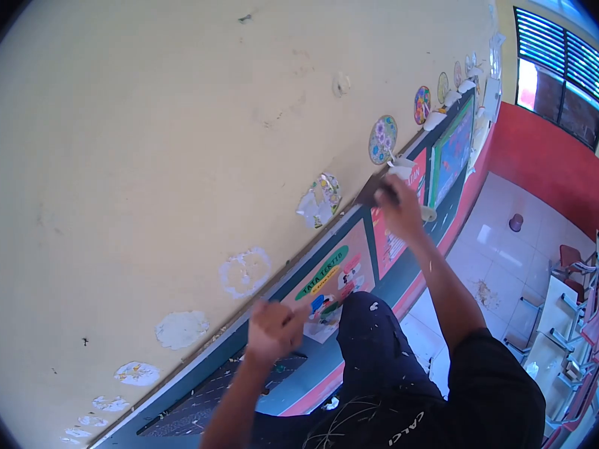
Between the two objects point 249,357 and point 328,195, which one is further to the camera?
point 328,195

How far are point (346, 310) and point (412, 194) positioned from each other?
1.448 ft

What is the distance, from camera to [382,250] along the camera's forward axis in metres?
0.725

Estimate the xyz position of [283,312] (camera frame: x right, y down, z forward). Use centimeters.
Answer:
(-2.5, 13.5, 33.7)

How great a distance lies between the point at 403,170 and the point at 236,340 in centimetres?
53.0

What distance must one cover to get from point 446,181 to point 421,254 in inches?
28.11

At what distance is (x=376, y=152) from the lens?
466 millimetres

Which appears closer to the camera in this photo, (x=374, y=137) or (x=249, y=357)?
(x=249, y=357)

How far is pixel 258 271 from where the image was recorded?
40.4cm

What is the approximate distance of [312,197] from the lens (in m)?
0.403

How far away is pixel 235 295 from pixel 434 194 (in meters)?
0.829

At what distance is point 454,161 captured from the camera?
2.699 ft

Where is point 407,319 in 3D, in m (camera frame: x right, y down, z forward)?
(1.163, 1.021, 2.132)

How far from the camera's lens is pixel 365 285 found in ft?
2.482

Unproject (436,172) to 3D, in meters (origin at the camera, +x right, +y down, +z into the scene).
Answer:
(0.505, -0.196, 0.726)

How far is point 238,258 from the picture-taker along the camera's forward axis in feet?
1.185

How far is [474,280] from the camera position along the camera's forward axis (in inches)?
80.40

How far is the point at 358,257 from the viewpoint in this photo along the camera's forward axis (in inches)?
24.12

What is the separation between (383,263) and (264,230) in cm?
57.8

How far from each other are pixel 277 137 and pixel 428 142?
1.790 feet

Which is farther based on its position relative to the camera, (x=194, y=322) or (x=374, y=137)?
(x=374, y=137)
